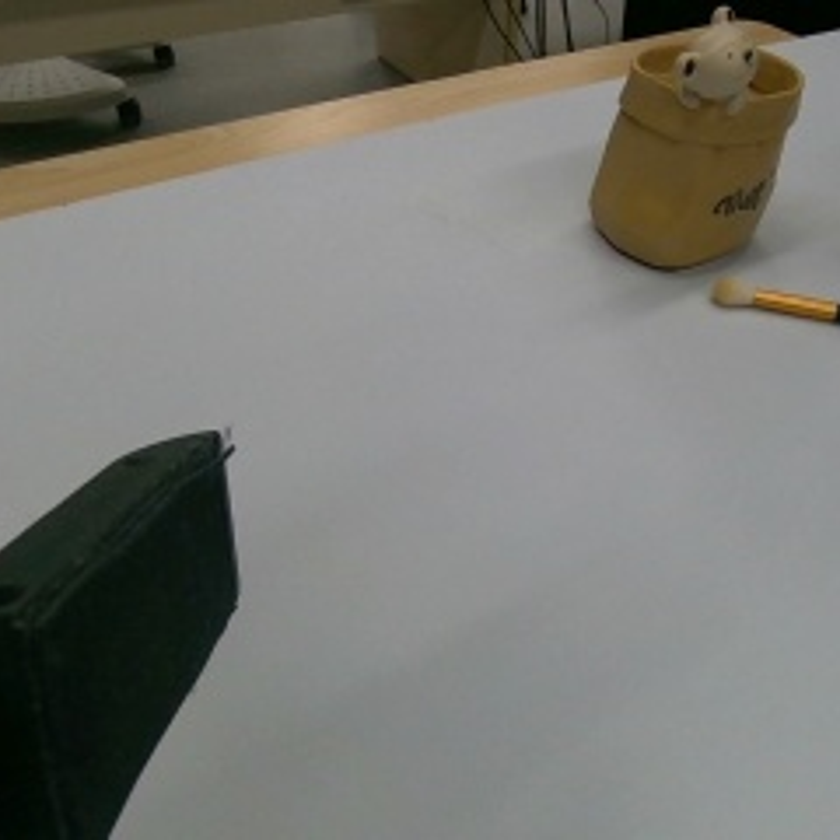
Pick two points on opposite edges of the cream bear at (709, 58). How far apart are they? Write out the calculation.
True size ≈ 2.8 cm
Edge pixels: (690, 42), (746, 89)
Size in pixels = √((746 - 690)² + (89 - 42)²) = 73 px
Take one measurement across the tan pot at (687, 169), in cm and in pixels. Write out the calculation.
True size ≈ 7.4 cm
Edge pixels: (614, 129), (775, 179)
Size in pixels = √((775 - 614)² + (179 - 129)²) = 169 px
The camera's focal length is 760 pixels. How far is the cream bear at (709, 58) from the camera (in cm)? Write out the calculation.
Distance from the camera = focal length · true size / size in pixels = 760 · 2.8 / 73 = 29.2 cm
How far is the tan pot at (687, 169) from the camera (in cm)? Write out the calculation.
Distance from the camera = focal length · true size / size in pixels = 760 · 7.4 / 169 = 33.3 cm
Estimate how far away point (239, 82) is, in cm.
192.8
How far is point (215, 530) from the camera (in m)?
0.089
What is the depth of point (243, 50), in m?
2.084
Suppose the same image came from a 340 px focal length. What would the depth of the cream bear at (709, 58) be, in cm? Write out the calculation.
Distance from the camera = focal length · true size / size in pixels = 340 · 2.8 / 73 = 13.0 cm
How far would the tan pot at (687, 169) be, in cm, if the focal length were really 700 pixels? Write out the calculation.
Distance from the camera = focal length · true size / size in pixels = 700 · 7.4 / 169 = 30.7 cm
